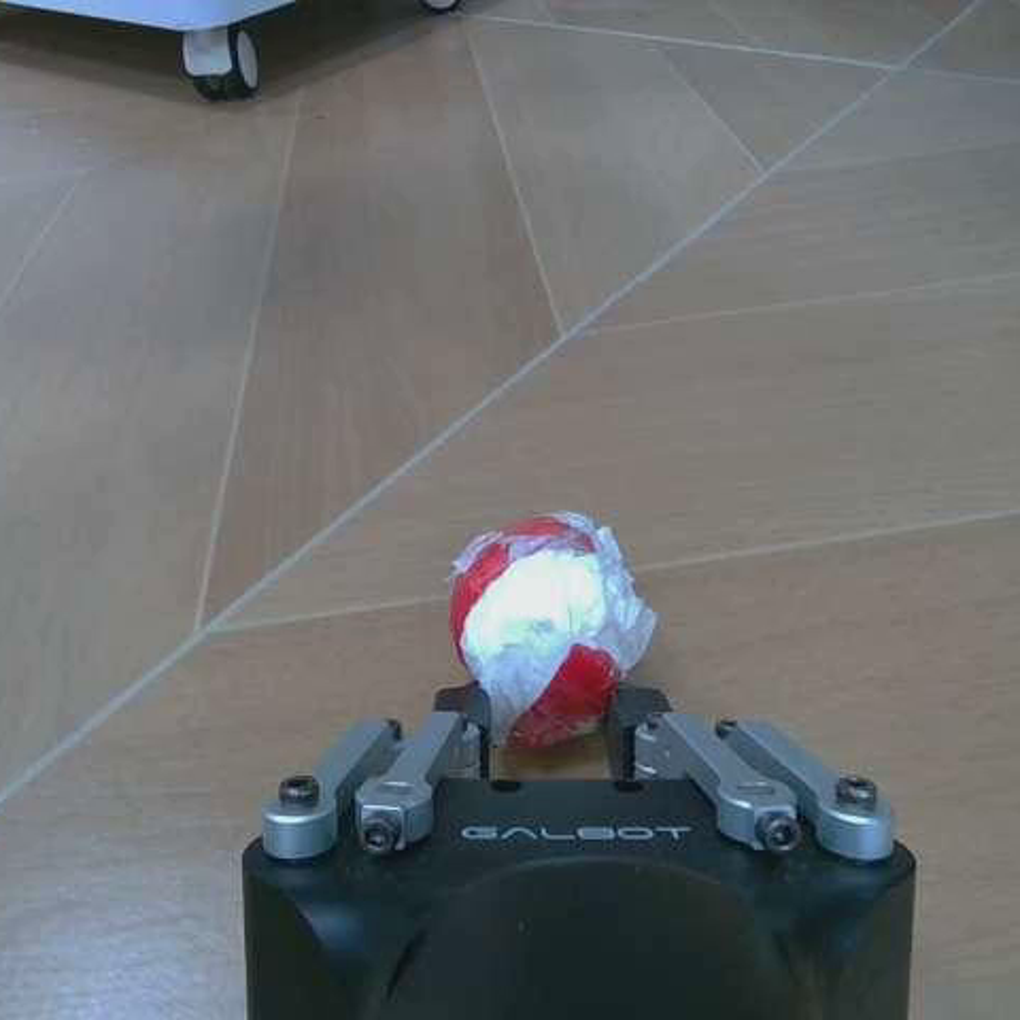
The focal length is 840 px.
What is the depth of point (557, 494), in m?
0.296
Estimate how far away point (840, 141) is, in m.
0.490
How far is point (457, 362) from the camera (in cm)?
36.1
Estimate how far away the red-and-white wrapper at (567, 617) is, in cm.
20.0
